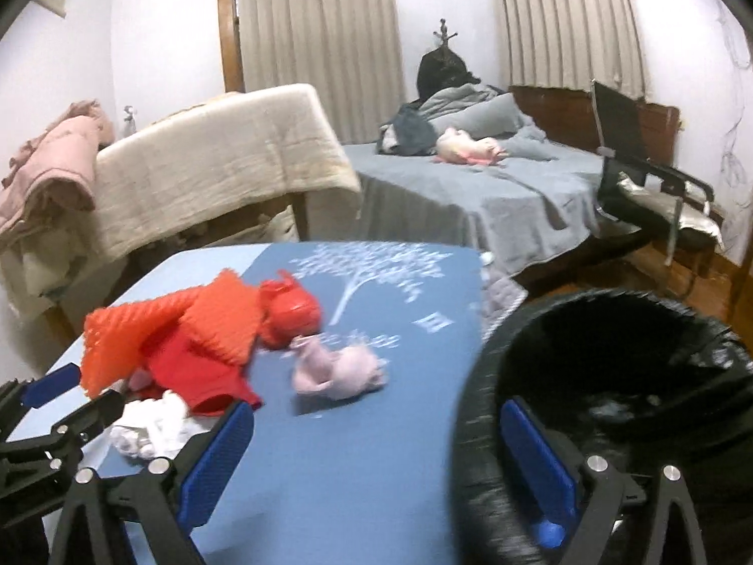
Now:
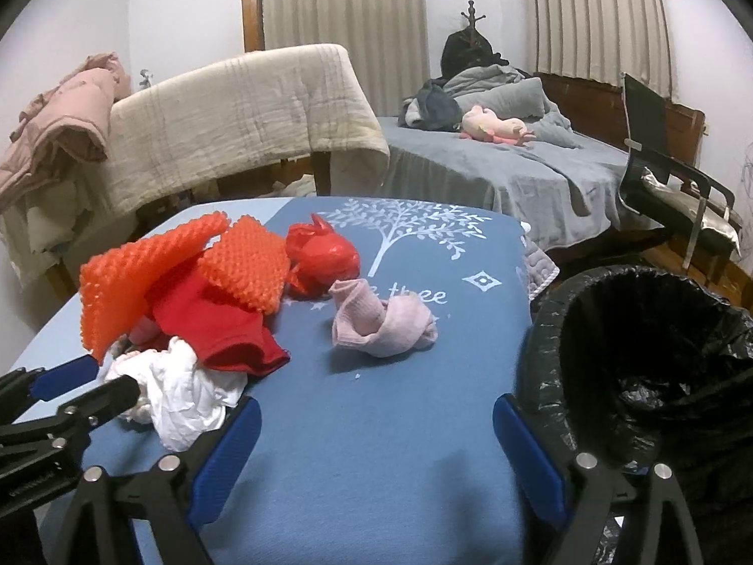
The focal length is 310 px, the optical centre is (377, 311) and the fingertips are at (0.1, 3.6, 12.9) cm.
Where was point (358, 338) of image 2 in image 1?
[314, 386]
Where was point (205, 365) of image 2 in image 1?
[194, 413]
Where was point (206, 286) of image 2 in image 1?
[188, 341]
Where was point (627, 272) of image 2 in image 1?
[579, 298]
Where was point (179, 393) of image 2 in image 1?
[175, 436]
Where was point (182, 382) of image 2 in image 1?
[177, 427]
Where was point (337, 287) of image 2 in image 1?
[297, 343]
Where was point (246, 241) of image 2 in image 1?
[223, 297]
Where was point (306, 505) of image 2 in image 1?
[280, 540]
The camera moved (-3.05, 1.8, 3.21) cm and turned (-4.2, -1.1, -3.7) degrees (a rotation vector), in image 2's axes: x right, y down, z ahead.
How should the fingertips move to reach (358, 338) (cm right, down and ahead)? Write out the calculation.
Match in image 1: (314, 386)
Lens distortion: small
Without the rotation = (314, 386) rotated by (4.2, 1.1, 3.7) degrees = (317, 358)
Disparity in x = 317 - 358 = -41 px
Pixels from centre = 317 - 377 = -60 px
Depth = (focal length * move right - pixels from centre * move ahead) / disparity = (310 * (-3.05) - (-60) * 3.21) / (-41) = (-945.5 - (-192.6)) / (-41) = -752.9 / (-41) = 18.4 cm
Right of the camera = (x - centre x) * depth / focal length = (358 - 377) * 18.4 / 310 = -1.1 cm
Down from the camera = (y - centre y) * depth / focal length = (338 - 311) * 18.4 / 310 = 1.6 cm
Offset = (right, down, depth) - fingertips = (-1.1, 1.6, 18.4) - (0.1, 3.6, 12.9) = (-1.2, -2.0, 5.5) cm
Between the fingers? no
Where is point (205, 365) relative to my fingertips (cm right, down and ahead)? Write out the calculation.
Match in image 1: (194, 413)
Lens distortion: too large to triangulate
Depth: about 13.8 cm
Right of the camera: about -8.7 cm
Down from the camera: about 2.7 cm
Offset = (right, down, depth) - fingertips = (-8.7, 2.7, 13.8) - (0.1, 3.6, 12.9) = (-8.8, -0.9, 0.9) cm
Between the fingers? no
